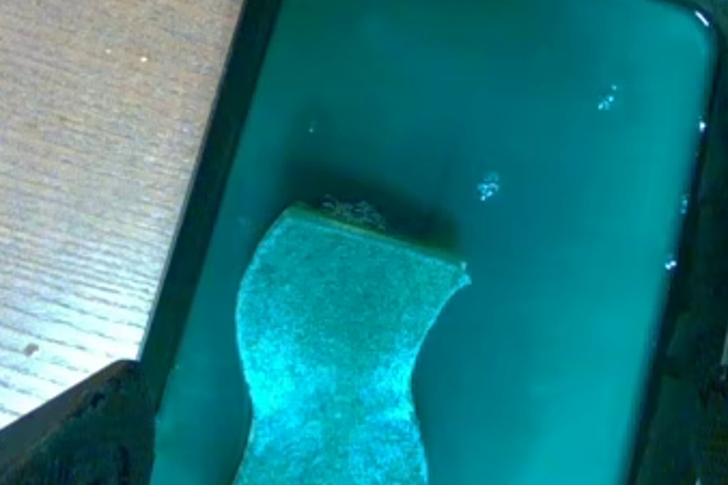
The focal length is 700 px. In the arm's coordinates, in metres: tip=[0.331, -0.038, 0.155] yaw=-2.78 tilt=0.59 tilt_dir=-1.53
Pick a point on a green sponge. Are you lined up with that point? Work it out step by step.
Green sponge: at (345, 292)
Going straight down, the gripper lands at: (333, 297)
Gap right in the image ≈ 0.004 m
Gap up in the image ≈ 0.003 m
Image right, in the arm's axes = (cos(yaw), sin(yaw)) = (cos(-2.78), sin(-2.78)) = (-0.935, -0.354)
Image up, in the arm's axes = (-sin(yaw), cos(yaw)) = (0.354, -0.935)
Move = gap right * image right + gap up * image up = 0.004 * (-0.935, -0.354) + 0.003 * (0.354, -0.935) = (-0.003, -0.004) m
New position = tip + move = (0.331, -0.038) + (-0.003, -0.004) = (0.328, -0.042) m
Distance to move = sqrt((-0.003)^2 + (-0.004)^2) = 0.005 m
Lined up (within 0.02 m)? 0.005 < 0.02, so yes
